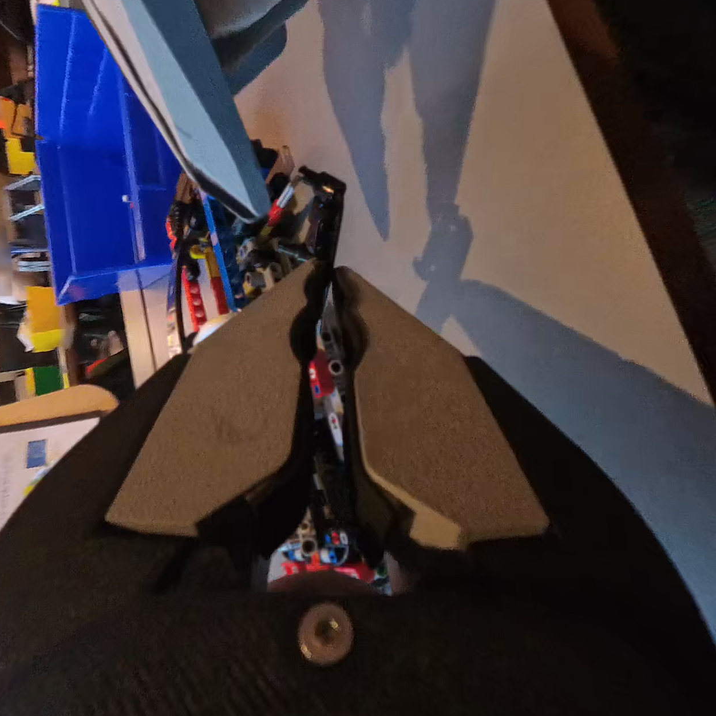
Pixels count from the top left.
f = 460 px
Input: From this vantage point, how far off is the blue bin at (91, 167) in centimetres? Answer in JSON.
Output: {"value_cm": 56.1}
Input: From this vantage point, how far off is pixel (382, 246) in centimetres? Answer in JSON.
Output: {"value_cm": 19.9}
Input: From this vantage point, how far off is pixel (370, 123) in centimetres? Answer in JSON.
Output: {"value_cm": 19.2}
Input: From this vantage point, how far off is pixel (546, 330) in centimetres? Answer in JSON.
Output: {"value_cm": 14.6}
